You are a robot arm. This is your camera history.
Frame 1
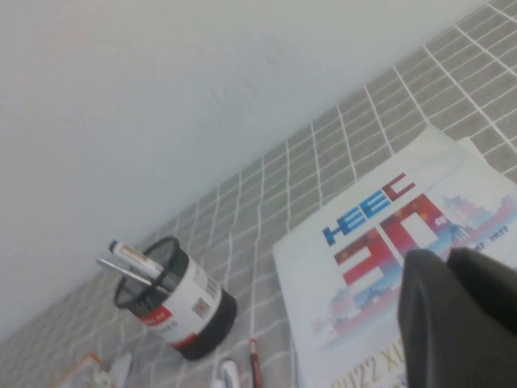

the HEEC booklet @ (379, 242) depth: 41.1 centimetres
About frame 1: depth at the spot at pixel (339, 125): 69.4 centimetres
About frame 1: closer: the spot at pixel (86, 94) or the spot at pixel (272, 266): the spot at pixel (272, 266)
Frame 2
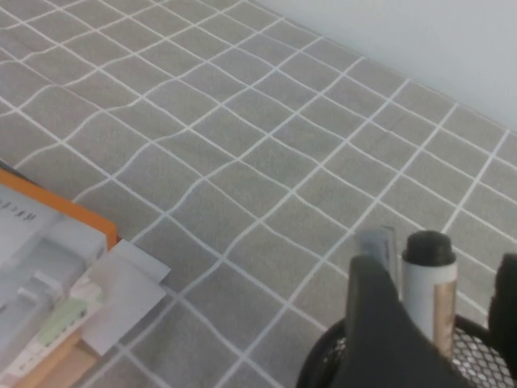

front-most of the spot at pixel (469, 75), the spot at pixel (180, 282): the spot at pixel (180, 282)
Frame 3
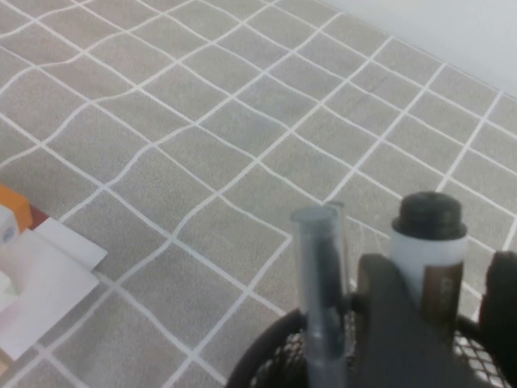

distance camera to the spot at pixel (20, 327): 19.5 centimetres
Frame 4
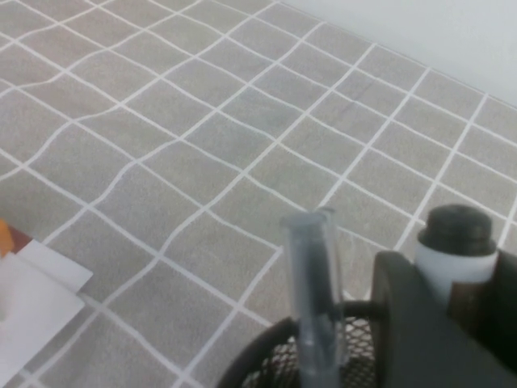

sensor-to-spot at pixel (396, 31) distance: 40.2 centimetres
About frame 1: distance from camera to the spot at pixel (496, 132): 44.5 centimetres
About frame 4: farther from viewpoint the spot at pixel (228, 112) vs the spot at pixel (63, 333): the spot at pixel (228, 112)
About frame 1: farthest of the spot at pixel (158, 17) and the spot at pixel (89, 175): the spot at pixel (89, 175)
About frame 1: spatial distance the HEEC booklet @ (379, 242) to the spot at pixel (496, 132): 15.3 centimetres
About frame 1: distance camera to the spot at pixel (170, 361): 54.6 centimetres
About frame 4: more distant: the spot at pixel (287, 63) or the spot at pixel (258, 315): the spot at pixel (287, 63)
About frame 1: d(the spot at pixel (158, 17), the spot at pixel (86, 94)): 17.3 centimetres
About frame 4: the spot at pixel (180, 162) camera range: 27.7 centimetres
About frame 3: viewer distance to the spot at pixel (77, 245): 22.5 centimetres
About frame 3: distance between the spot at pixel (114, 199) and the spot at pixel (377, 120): 18.0 centimetres
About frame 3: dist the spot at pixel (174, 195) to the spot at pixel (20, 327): 9.5 centimetres
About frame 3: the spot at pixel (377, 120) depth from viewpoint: 32.6 centimetres
